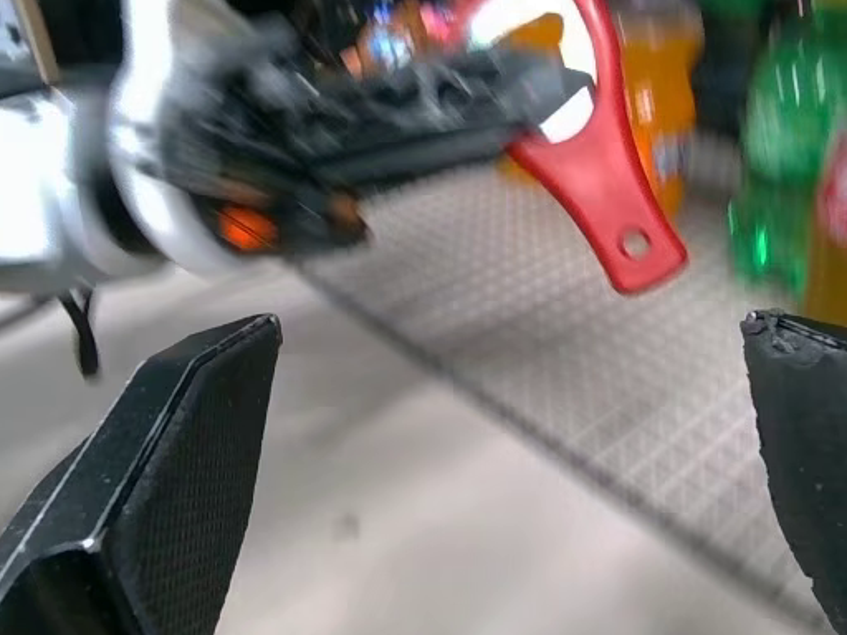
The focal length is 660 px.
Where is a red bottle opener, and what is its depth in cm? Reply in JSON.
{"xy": [579, 157], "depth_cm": 15.3}
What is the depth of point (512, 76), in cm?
15.4
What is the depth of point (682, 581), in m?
0.190
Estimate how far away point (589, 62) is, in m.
0.155
